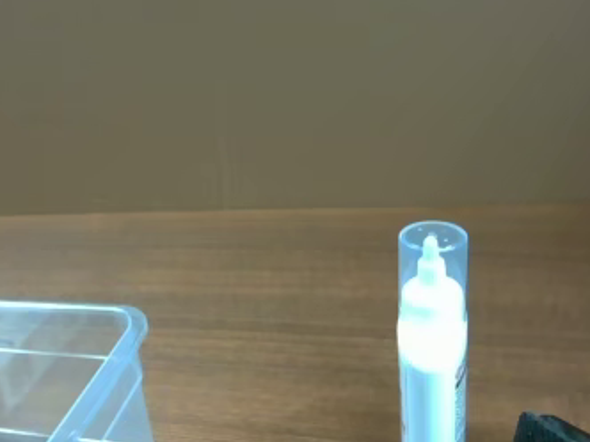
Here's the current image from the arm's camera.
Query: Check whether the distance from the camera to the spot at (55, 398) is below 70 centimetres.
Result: Yes
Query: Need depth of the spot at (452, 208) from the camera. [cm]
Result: 61.6 centimetres
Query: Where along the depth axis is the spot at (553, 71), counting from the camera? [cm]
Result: 55.3 centimetres
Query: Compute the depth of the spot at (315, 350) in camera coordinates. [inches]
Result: 16.6 inches
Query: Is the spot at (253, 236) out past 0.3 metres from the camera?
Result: Yes
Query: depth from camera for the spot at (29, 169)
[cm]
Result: 69.6 centimetres
